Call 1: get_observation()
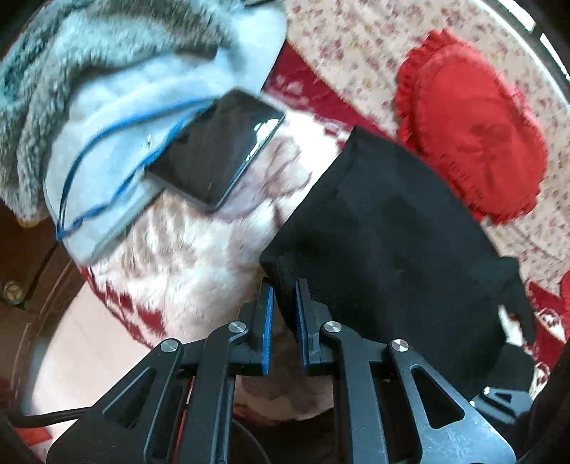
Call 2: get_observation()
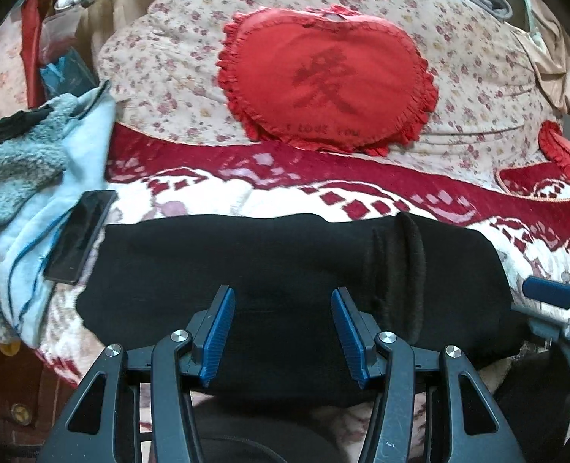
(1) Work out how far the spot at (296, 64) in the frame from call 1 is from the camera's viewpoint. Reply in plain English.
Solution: Somewhere near 291 millimetres.
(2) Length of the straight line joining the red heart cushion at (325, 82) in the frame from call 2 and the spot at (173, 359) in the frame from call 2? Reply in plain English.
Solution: approx 419 millimetres
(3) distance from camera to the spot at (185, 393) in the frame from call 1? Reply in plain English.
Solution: 56 millimetres.
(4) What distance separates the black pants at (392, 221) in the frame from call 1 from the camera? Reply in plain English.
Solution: Approximately 177 millimetres.
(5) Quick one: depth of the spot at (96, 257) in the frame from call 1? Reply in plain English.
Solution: Close to 140 millimetres.
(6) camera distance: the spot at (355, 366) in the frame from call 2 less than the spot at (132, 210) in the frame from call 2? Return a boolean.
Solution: true
